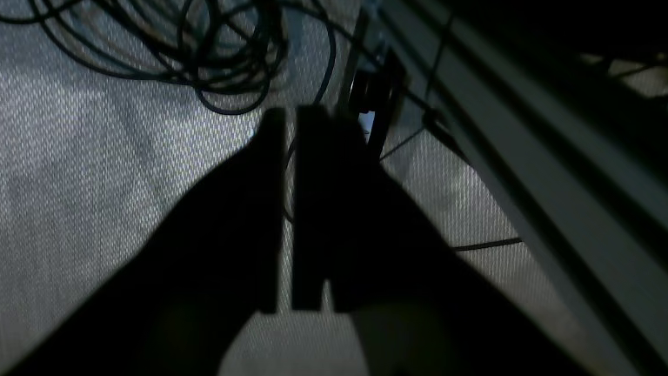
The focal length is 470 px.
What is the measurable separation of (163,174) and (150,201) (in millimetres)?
57

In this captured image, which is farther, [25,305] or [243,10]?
[25,305]

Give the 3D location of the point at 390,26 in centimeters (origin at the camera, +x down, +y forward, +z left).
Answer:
(-16.6, 48.4, -5.7)

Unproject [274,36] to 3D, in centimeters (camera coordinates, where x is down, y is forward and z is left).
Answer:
(-20.3, 62.5, 8.0)

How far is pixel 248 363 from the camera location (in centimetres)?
102.3

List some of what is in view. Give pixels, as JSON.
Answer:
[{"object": "metal rail", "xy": [571, 204]}]

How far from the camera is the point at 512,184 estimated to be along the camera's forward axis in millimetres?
245

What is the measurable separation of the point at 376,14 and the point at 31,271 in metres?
0.73

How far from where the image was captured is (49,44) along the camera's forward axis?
24.16 inches

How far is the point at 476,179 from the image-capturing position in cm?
79.4

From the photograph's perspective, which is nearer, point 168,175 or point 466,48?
point 466,48

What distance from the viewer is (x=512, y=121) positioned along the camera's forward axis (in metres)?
0.25

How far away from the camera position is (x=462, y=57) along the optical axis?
0.31 m

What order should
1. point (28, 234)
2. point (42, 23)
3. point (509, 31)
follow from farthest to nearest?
point (28, 234)
point (42, 23)
point (509, 31)

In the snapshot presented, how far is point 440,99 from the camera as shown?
1.126 feet

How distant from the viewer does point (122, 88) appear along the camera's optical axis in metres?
0.65

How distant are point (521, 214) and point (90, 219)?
72.5 centimetres

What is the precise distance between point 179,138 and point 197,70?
0.12 meters
